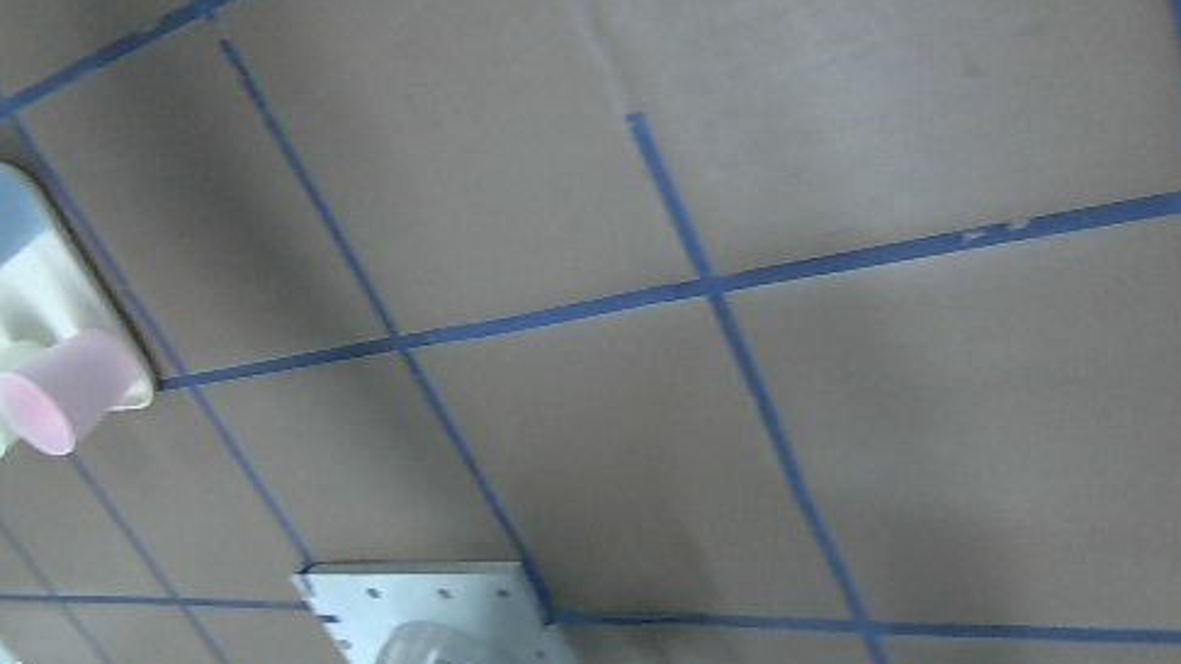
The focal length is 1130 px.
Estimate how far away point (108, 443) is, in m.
1.015
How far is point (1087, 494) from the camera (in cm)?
56.5
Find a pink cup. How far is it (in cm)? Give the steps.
Pixel: (57, 395)
Edges: (12, 425), (134, 359)
Size in the image = sqrt((134 - 12)^2 + (425 - 359)^2) = 139 px
True size: about 10.3 cm
Distance from the camera = focal length * true size / size in the image = 1130 * 10.3 / 139 = 83.7 cm
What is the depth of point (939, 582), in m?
0.641
